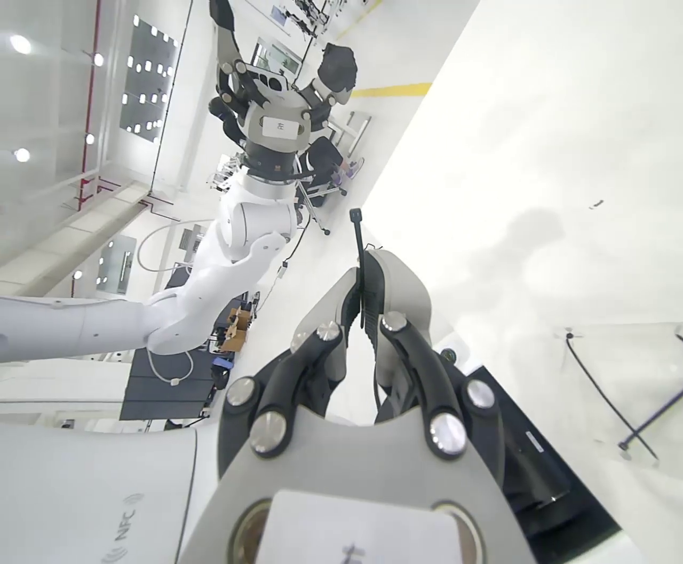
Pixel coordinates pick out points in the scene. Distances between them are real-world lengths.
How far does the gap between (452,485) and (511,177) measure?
0.380m

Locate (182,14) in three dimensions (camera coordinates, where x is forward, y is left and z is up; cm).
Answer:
(466.1, 353.6, 489.3)

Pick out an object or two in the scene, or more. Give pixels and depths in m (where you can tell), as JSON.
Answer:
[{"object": "thin black zip tie", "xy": [357, 240]}, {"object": "white table", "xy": [533, 133], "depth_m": 0.327}]

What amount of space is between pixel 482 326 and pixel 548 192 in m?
0.183

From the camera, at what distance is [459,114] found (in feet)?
1.510

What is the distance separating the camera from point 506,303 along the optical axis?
0.290m

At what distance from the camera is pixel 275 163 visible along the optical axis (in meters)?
0.287

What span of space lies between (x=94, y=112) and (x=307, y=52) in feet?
14.794

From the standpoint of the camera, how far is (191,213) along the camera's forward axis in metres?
6.136

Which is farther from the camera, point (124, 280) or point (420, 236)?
point (124, 280)

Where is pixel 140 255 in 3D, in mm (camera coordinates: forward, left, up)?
(5350, 4988, 193)

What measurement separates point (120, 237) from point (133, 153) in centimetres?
193.4

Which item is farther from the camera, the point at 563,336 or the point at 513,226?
the point at 513,226

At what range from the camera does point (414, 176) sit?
518 mm

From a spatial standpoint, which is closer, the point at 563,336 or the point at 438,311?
the point at 563,336

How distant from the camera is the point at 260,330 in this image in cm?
377.1

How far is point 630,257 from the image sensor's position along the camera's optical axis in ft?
0.707

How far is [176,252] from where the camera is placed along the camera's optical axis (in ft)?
18.597
